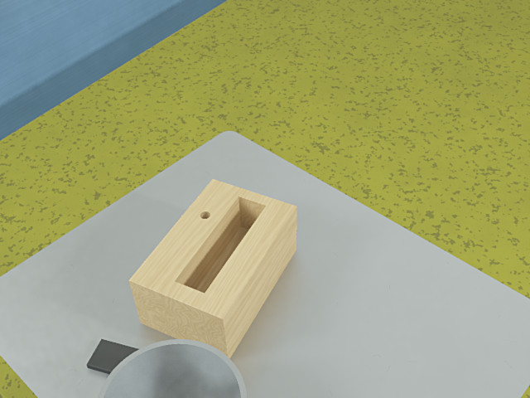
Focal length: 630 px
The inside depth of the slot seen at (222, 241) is 38 mm.
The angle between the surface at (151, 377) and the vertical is 22°.
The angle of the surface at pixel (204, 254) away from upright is 0°.
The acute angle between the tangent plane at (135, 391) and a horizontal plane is 68°.
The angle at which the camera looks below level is 44°.
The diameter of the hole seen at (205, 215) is 9 mm.
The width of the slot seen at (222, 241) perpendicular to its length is 27 mm.
